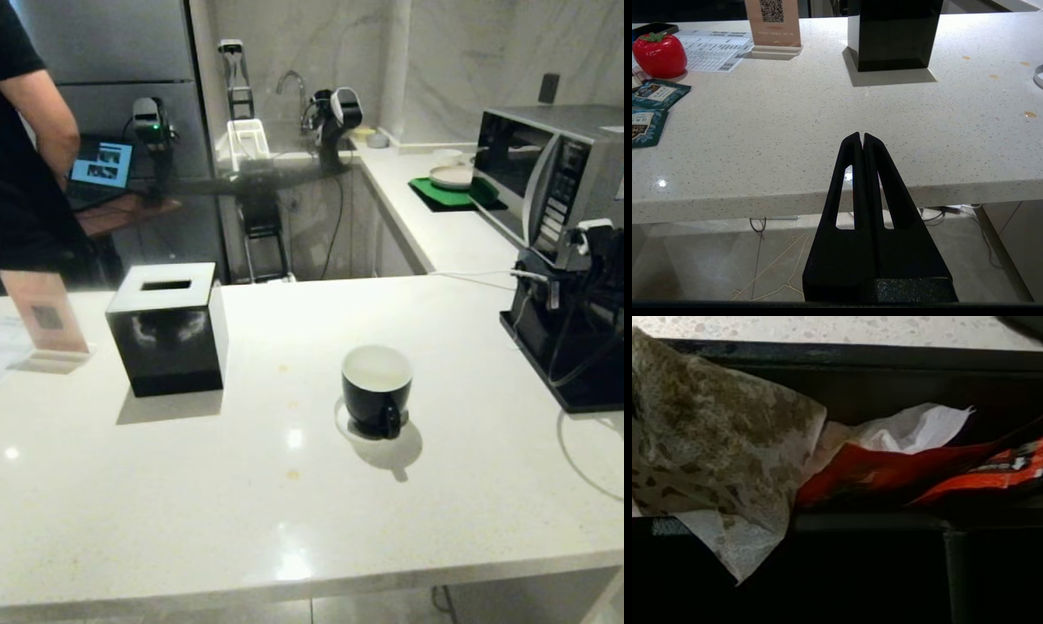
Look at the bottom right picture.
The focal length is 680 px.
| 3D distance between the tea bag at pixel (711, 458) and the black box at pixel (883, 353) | 0.05 m |
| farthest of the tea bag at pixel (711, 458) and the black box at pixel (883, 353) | The black box |
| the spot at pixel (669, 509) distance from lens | 0.12 m |
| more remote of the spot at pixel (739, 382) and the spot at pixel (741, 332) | The spot at pixel (741, 332) |
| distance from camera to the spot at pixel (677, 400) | 0.12 m |
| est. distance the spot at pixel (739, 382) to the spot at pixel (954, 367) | 0.05 m |
